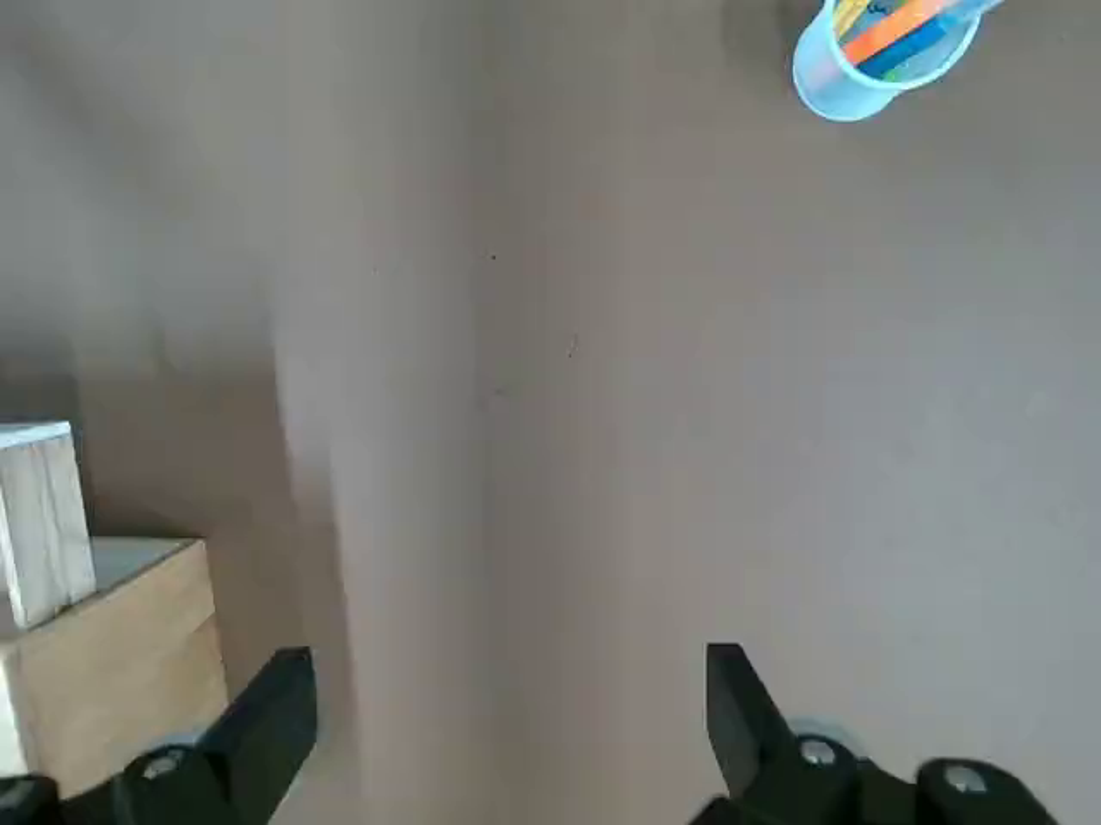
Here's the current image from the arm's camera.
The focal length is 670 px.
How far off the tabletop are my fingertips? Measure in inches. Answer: 16.2 inches
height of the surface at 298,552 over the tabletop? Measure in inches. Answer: 0.0 inches
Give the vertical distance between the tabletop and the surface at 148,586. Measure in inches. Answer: 3.0 inches
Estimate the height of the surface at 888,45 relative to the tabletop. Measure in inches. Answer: 2.7 inches
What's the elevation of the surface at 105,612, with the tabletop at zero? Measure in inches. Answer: 4.9 inches
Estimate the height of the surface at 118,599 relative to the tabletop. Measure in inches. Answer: 4.3 inches
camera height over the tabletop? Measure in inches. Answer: 21.7 inches
